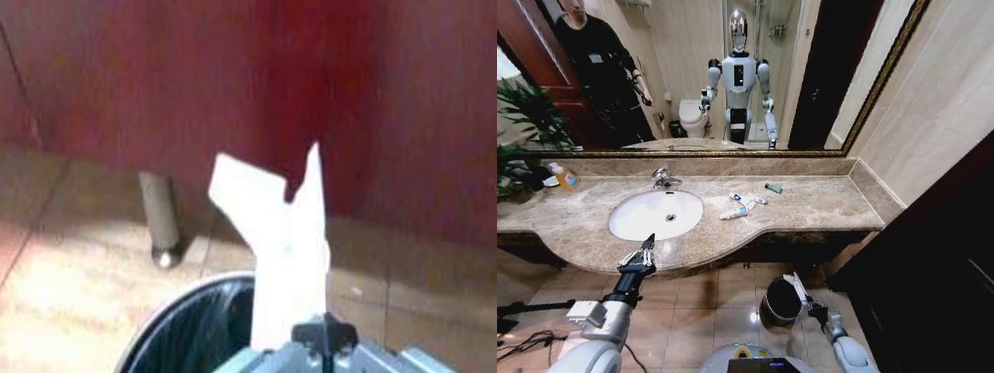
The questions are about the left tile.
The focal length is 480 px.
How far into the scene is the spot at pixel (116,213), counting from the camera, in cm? Maybe 89.4 cm.
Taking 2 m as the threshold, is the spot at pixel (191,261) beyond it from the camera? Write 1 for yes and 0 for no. 0
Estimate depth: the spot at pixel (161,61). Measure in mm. Roughly 538 mm from the viewpoint.
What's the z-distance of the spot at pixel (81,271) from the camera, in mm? It's about 837 mm away.
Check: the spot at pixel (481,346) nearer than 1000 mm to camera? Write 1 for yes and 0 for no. 1
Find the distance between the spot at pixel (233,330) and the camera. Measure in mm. Somewhere near 504 mm.
